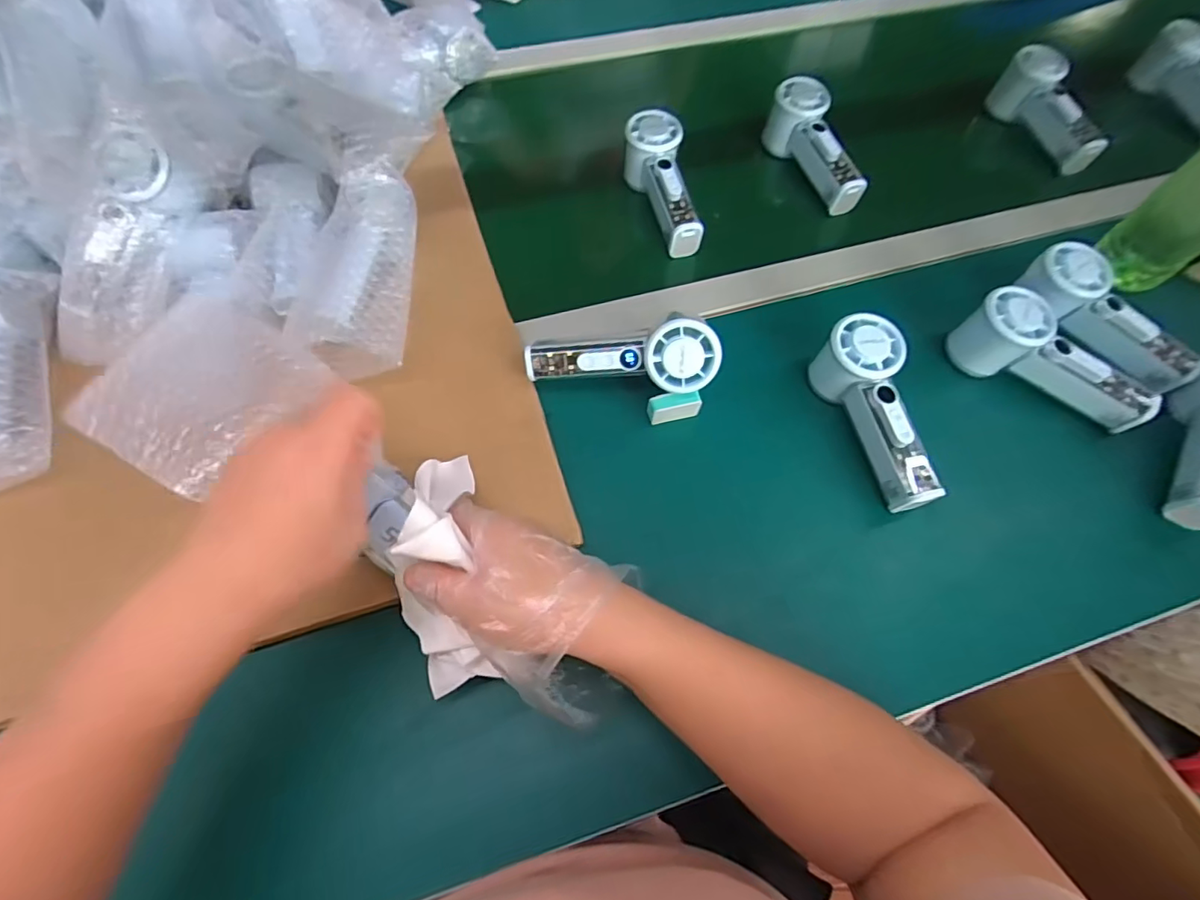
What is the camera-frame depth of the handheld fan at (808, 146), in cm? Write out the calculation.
Edge pixels: (784, 79), (842, 215)
True size across the view: about 15.7 cm
Apparent size = sqrt((842 - 784)^2 + (215 - 79)^2) = 148 px
Focal length: about 550 px
Depth = focal length * true size / apparent size = 550 * 15.7 / 148 = 58.3 cm
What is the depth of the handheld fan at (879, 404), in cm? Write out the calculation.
Edge pixels: (846, 315), (898, 513)
True size across the view: about 16.4 cm
Apparent size = sqrt((898 - 846)^2 + (513 - 315)^2) = 205 px
Depth = focal length * true size / apparent size = 550 * 16.4 / 205 = 44.0 cm
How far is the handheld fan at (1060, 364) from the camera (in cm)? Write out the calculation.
Edge pixels: (958, 324), (1161, 407)
True size across the view: about 18.2 cm
Apparent size = sqrt((1161 - 958)^2 + (407 - 324)^2) = 219 px
Depth = focal length * true size / apparent size = 550 * 18.2 / 219 = 45.7 cm
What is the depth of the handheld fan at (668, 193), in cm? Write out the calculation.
Edge pixels: (644, 109), (675, 259)
True size across the view: about 15.8 cm
Apparent size = sqrt((675 - 644)^2 + (259 - 109)^2) = 153 px
Depth = focal length * true size / apparent size = 550 * 15.8 / 153 = 56.8 cm
